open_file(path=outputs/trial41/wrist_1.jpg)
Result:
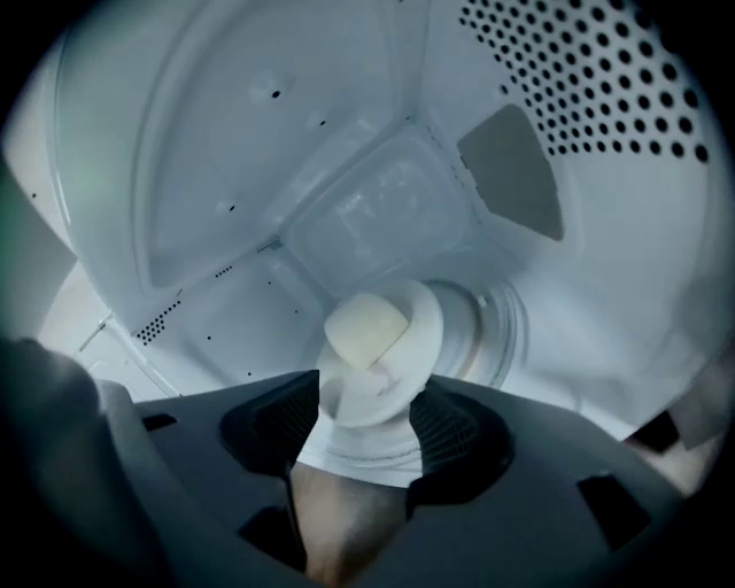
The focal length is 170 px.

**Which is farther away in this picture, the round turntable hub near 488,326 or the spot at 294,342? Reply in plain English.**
The spot at 294,342 is more distant.

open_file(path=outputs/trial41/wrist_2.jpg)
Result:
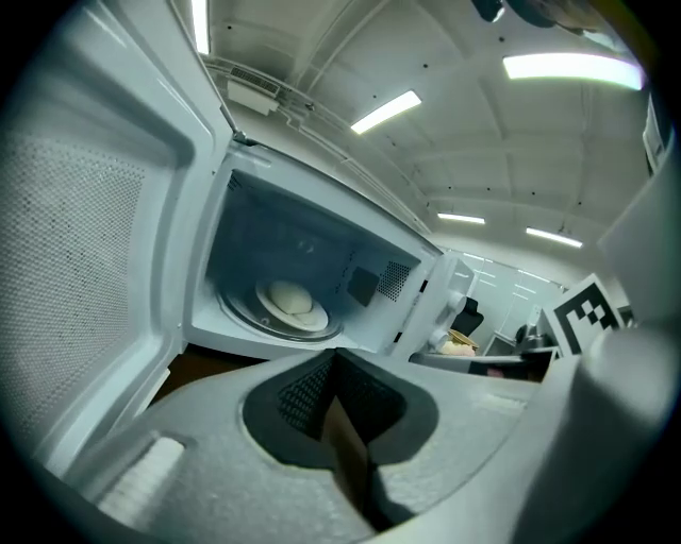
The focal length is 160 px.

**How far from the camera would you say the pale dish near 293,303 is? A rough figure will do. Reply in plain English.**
It's roughly 263 millimeters from the lens.

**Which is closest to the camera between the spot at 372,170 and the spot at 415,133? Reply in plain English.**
The spot at 415,133.

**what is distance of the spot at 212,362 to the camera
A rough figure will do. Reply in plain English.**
Its depth is about 154 millimeters.

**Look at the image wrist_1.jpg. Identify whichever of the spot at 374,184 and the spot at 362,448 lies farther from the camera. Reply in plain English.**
The spot at 374,184 is further.

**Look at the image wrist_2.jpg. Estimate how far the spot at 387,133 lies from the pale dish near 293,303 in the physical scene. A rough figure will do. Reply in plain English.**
~3905 millimeters

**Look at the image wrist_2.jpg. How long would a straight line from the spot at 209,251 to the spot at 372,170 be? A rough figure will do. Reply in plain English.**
About 3891 millimeters.

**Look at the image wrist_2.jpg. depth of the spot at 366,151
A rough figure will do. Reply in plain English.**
Around 2976 millimeters.

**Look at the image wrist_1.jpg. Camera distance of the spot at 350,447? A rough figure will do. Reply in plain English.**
Approximately 97 millimeters.

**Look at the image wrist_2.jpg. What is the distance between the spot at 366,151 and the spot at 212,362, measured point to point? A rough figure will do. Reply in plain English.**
Looks like 3979 millimeters.

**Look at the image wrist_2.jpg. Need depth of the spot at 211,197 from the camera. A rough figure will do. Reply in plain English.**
That's 119 millimeters.

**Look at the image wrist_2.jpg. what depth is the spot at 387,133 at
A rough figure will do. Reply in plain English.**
The spot at 387,133 sits about 2641 millimeters away.

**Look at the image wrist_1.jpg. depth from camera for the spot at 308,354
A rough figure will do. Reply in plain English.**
Maybe 240 millimeters.

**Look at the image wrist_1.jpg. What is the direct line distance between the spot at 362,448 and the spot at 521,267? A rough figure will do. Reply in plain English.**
About 187 millimeters apart.

